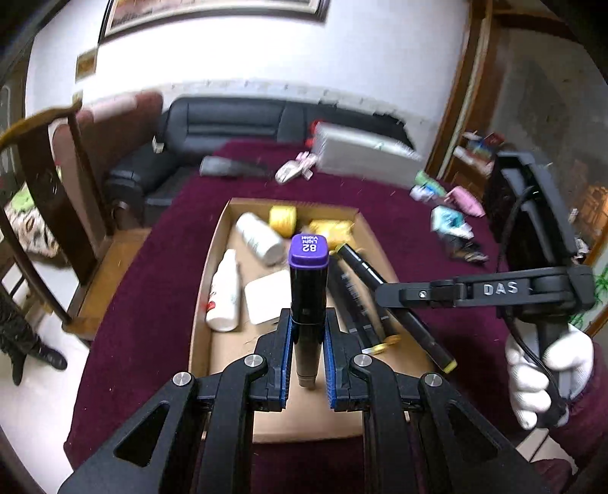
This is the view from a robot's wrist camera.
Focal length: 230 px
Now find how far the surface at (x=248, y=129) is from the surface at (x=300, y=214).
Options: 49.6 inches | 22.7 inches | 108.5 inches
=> 49.6 inches
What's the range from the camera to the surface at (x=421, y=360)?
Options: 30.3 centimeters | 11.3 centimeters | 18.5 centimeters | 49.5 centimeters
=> 18.5 centimeters
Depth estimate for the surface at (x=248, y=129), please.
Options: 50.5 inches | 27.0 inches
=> 50.5 inches
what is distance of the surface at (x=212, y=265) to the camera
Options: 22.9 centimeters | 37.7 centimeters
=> 22.9 centimeters
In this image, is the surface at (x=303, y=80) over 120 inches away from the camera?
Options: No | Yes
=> No
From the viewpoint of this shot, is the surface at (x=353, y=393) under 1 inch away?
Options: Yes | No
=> No
